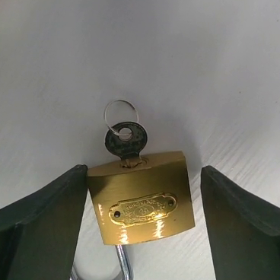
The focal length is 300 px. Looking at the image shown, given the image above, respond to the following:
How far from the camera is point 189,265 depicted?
173mm

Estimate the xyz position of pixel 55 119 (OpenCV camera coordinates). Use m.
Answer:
(-0.041, -0.010, 0.143)

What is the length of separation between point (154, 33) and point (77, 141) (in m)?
0.06

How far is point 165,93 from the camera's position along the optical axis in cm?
14.2

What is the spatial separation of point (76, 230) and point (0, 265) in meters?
0.07

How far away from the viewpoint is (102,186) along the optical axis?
0.14 metres

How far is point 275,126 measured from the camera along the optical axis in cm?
15.0

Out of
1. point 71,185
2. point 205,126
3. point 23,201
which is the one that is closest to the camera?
point 23,201

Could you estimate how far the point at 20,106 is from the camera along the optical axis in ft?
0.46

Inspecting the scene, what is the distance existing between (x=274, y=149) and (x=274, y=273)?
102 millimetres

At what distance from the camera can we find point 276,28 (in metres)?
0.14

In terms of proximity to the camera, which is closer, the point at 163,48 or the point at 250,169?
the point at 163,48

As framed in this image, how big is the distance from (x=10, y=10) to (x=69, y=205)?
8.7 cm

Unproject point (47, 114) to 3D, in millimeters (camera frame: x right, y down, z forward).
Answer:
(-44, -12, 142)

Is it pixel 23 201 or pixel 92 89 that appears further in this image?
pixel 92 89

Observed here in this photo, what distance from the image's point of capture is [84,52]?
134mm

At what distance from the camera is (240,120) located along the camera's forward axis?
0.486ft

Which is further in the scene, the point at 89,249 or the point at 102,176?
the point at 89,249

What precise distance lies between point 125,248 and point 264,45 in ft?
0.42

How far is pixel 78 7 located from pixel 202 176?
9.8cm

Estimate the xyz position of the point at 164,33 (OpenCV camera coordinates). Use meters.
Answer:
(0.011, -0.048, 0.134)

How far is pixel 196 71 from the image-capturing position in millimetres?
140

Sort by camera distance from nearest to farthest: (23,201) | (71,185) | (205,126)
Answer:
(23,201) → (71,185) → (205,126)
